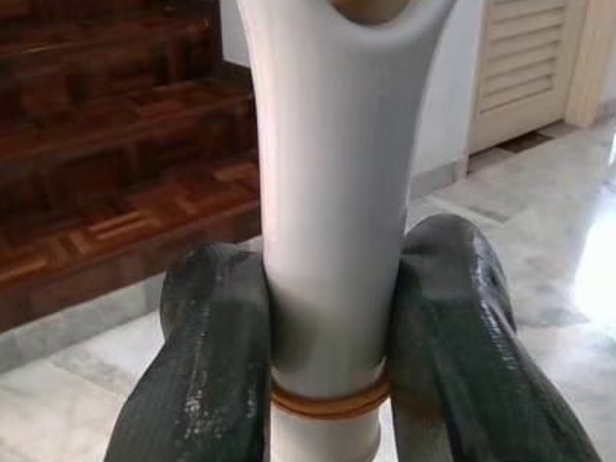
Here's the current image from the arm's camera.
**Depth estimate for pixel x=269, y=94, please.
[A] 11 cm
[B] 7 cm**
B

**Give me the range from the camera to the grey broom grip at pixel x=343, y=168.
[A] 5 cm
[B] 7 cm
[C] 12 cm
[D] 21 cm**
B

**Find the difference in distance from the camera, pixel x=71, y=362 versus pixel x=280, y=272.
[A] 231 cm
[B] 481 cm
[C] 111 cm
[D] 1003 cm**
C

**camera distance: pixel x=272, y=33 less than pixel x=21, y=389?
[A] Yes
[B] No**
A

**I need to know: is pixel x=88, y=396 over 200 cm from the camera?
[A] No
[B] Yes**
A

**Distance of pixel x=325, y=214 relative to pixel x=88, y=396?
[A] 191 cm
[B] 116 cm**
B

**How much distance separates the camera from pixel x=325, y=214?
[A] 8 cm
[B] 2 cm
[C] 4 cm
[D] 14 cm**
A

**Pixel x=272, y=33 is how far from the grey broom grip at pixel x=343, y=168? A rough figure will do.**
2 cm

